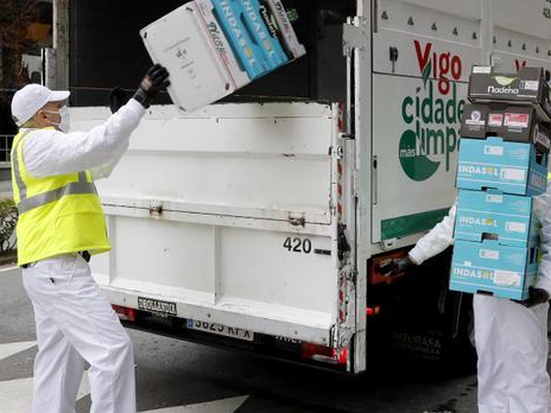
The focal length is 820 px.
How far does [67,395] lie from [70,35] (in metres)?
2.80

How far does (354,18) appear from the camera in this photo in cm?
420

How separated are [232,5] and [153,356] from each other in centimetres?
307

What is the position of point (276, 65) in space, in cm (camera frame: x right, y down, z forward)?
(0, -75, 434)

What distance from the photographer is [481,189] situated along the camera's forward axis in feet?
12.3

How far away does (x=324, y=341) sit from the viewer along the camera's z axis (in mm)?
4147

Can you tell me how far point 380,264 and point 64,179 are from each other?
1707 millimetres

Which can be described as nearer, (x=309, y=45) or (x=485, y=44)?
(x=485, y=44)

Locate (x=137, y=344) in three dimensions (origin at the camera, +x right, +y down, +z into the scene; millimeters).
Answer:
(-1097, 1102, 6617)

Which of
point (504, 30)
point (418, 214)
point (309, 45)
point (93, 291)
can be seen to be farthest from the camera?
point (309, 45)

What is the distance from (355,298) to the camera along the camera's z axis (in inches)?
164

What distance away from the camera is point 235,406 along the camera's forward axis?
5.13m

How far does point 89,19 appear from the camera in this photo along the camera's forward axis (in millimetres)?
6054

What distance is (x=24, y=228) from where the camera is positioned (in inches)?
162

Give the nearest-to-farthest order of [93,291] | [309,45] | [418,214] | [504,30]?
[93,291] < [418,214] < [504,30] < [309,45]

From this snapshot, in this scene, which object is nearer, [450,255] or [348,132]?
[348,132]

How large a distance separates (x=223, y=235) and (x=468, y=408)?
1.87 meters

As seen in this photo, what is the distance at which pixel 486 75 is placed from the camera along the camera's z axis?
382 centimetres

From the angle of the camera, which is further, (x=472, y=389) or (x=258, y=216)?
(x=472, y=389)

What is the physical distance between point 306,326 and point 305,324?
0.02 meters

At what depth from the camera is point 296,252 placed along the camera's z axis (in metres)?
4.34

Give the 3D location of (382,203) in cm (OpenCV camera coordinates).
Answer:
(58, -2, 442)

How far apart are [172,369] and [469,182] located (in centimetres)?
299
